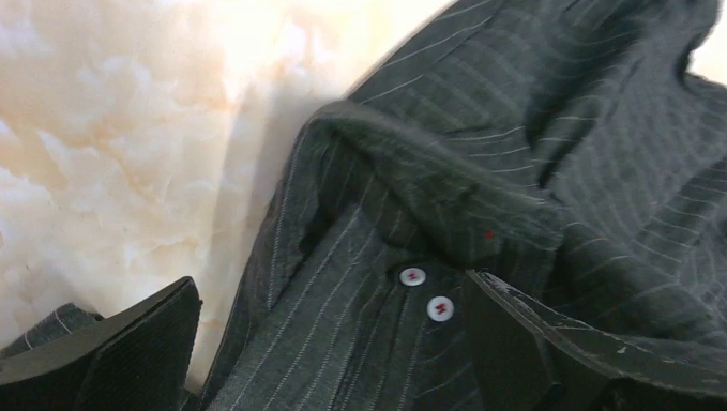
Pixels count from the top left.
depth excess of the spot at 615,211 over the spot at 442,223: 6.6cm
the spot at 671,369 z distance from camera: 7.1cm
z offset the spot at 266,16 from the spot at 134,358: 10.5cm
